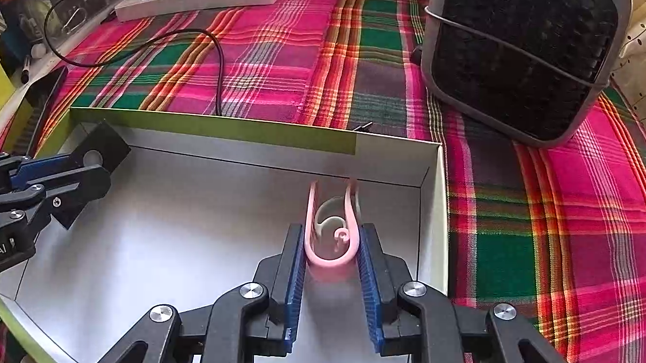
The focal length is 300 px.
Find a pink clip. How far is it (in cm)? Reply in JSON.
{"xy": [331, 239], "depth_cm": 11.7}
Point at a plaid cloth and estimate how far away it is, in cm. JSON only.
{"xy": [571, 232], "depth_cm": 12.9}
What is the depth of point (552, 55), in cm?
11.6
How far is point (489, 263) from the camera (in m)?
0.124
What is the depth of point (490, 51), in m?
0.138
